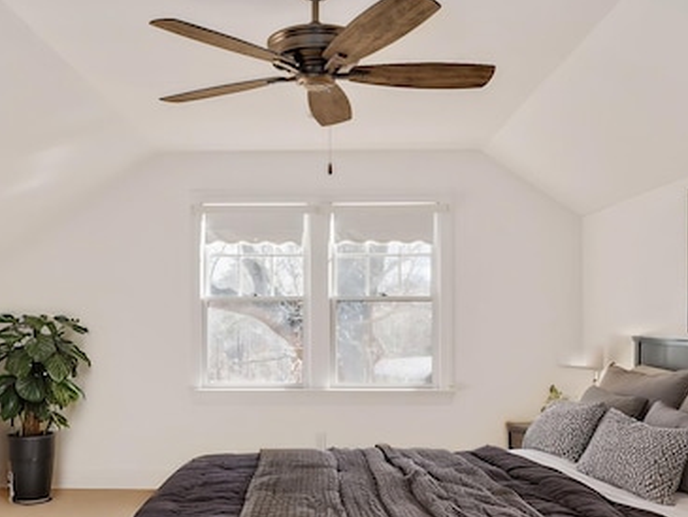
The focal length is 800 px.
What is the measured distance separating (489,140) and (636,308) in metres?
1.64

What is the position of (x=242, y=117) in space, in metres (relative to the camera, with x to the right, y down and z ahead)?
(-0.67, -0.92, 5.29)

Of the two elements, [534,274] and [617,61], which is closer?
[617,61]

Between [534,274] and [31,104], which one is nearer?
[31,104]

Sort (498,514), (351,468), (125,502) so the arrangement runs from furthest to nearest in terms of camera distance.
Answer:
(125,502), (351,468), (498,514)

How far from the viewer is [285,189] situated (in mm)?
6338

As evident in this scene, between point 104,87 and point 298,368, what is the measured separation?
2715 mm

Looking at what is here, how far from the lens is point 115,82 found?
446cm

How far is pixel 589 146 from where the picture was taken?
498 centimetres

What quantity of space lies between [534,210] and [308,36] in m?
3.78

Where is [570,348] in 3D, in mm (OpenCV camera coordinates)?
(1749, 697, 6262)

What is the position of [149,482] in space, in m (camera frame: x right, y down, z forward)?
(-1.51, 1.74, 6.13)

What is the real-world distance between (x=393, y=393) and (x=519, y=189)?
188cm

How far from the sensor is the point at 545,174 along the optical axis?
234 inches

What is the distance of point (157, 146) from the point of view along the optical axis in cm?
607

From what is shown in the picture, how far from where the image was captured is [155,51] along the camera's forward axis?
3973 mm

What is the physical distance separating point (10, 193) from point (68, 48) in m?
1.65

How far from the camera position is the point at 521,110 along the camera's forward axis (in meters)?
5.21

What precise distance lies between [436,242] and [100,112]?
108 inches

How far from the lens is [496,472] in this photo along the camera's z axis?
12.3 ft

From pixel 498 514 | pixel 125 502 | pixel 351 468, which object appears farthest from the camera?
pixel 125 502

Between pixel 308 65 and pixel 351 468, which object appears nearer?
pixel 308 65

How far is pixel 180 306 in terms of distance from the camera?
20.4ft
